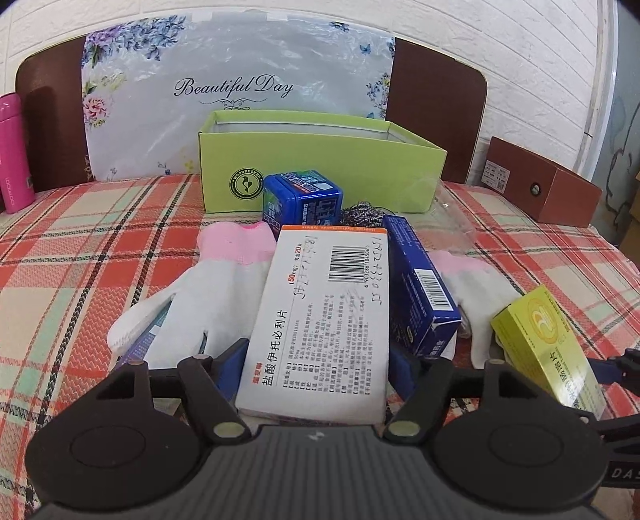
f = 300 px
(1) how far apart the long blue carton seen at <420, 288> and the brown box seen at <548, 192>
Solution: It's about 440 millimeters.
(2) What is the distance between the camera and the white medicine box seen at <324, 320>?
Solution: The depth is 137 millimeters.
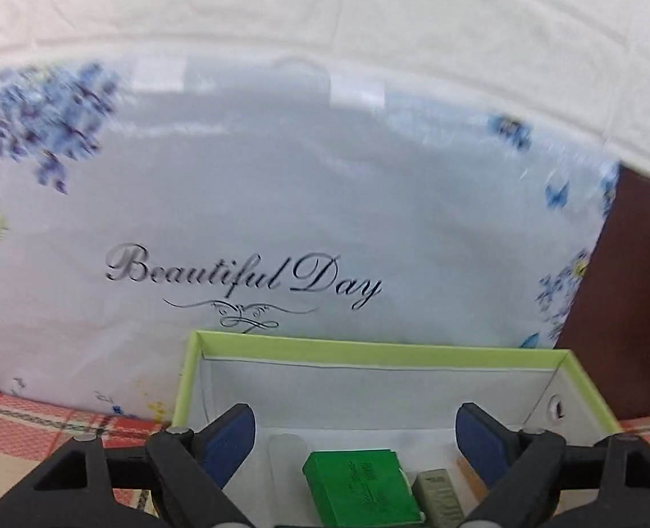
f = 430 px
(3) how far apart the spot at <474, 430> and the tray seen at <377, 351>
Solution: It's about 152 millimeters.
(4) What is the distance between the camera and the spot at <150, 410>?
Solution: The depth is 298 millimeters.
